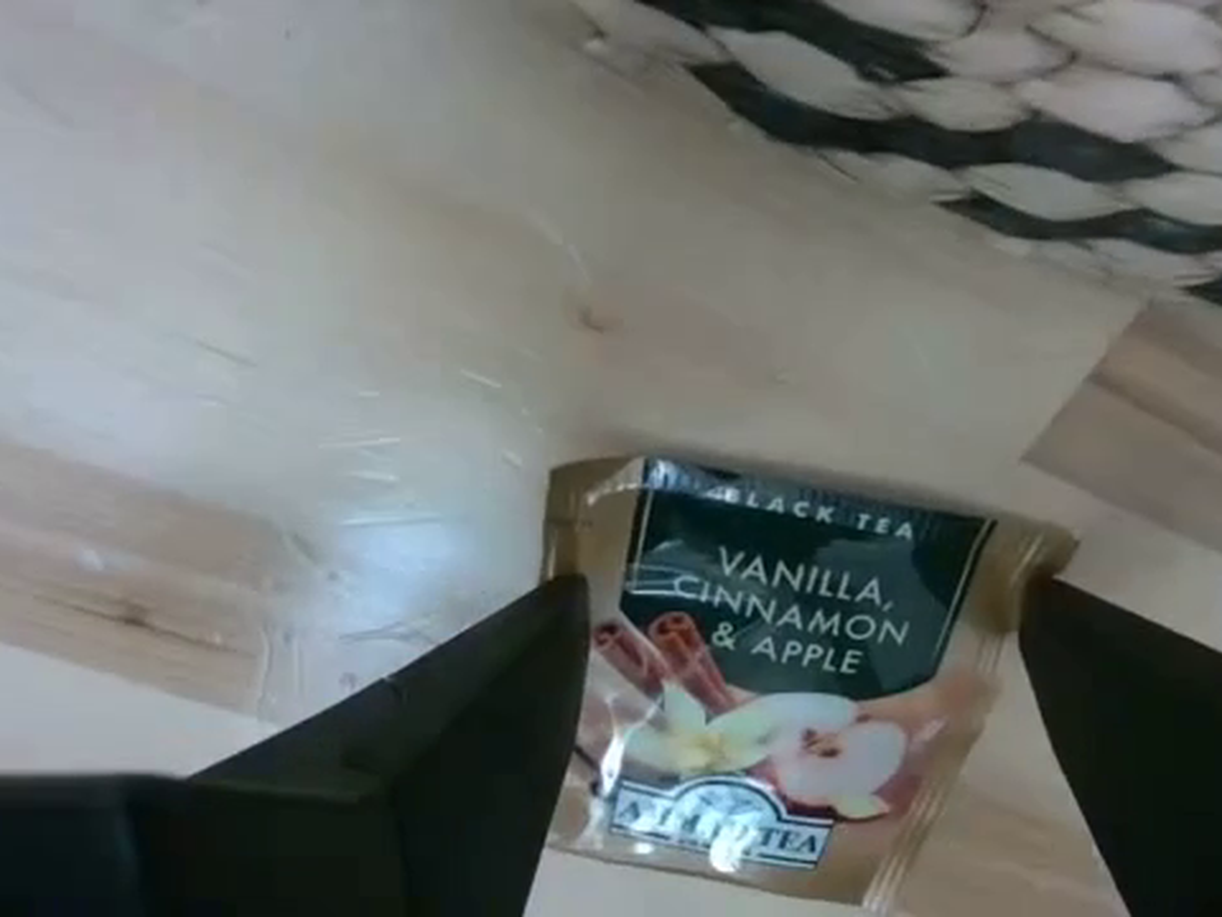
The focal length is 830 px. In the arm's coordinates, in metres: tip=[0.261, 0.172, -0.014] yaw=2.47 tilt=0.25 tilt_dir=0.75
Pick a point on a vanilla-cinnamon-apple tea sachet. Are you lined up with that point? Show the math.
Vanilla-cinnamon-apple tea sachet: pixel (790, 668)
Spot straight below the gripper: (807, 604)
Offset right in the image ≈ -0.002 m
Offset up in the image ≈ -0.008 m
Image right, in the arm's axes = (cos(yaw), sin(yaw)) = (cos(2.47), sin(2.47)) = (-0.783, 0.622)
Image up, in the arm's axes = (-sin(yaw), cos(yaw)) = (-0.622, -0.783)
Move = offset right × image right + offset up × image up = -0.002 × (-0.783, 0.622) + (-0.008) × (-0.622, -0.783) = (0.007, 0.005) m
Goal = tip + move = (0.261, 0.172) + (0.007, 0.005) = (0.268, 0.177) m
Length of the move = √(0.007² + 0.005²) = 0.009 m
Lined up (within 0.02 m)? 0.009 < 0.02, so yes
